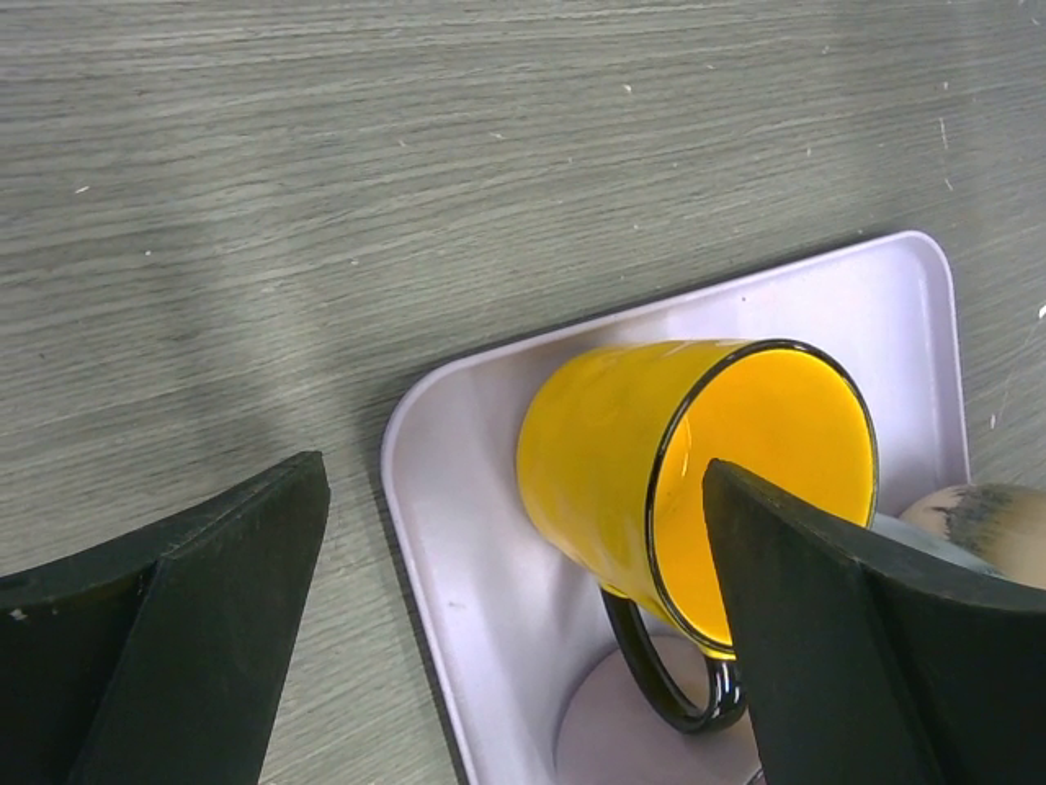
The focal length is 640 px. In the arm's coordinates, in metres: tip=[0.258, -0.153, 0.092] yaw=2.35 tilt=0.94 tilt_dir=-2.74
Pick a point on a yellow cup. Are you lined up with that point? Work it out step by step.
Yellow cup: at (605, 458)
Going straight down, the gripper lands at: (416, 439)
Gap right in the picture ≈ 0.032 m
Gap up in the picture ≈ -0.001 m
Picture right, in the arm's axes = (cos(yaw), sin(yaw)) = (cos(2.35), sin(2.35)) = (-0.703, 0.711)
Picture up, in the arm's axes = (-sin(yaw), cos(yaw)) = (-0.711, -0.703)
Move = gap right × picture right + gap up × picture up = 0.032 × (-0.703, 0.711) + (-0.001) × (-0.711, -0.703) = (-0.022, 0.023) m
Target = tip + move = (0.258, -0.153) + (-0.022, 0.023) = (0.236, -0.130) m
Length of the move = √((-0.022)² + 0.023²) = 0.032 m
Lined up (within 0.02 m)? 0.032 ≥ 0.02, so no
